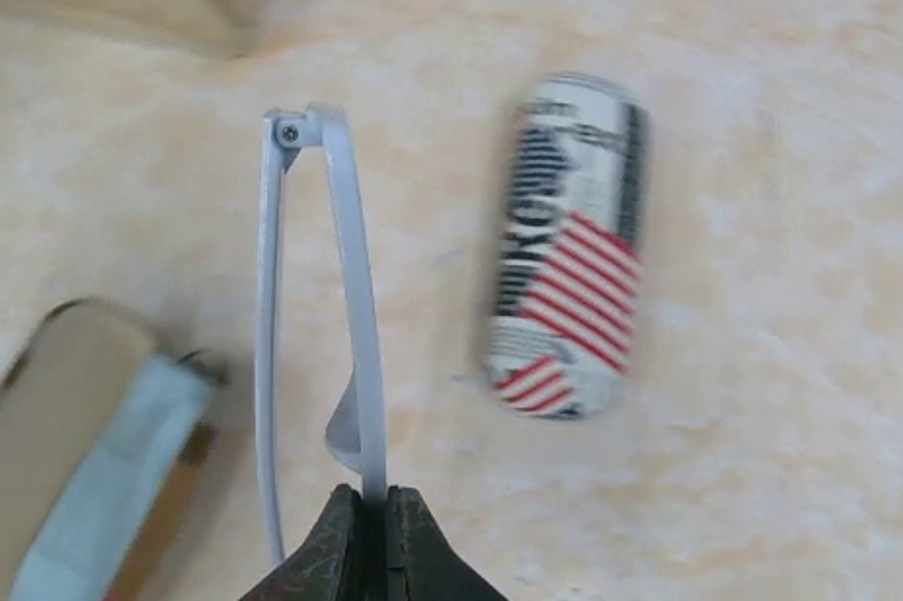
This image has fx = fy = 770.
- the flag-print case size along longest axis (centimeters): 15.5
- the flag-print case physical width (centimeters): 6.0
- camera-to-light-blue cloth distance (centimeters): 31.7
- the flag-print case camera distance (centimeters): 32.3
- direct distance the flag-print case seen at <570, 268>–the light-blue cloth seen at <67, 570> (centimeters): 24.6
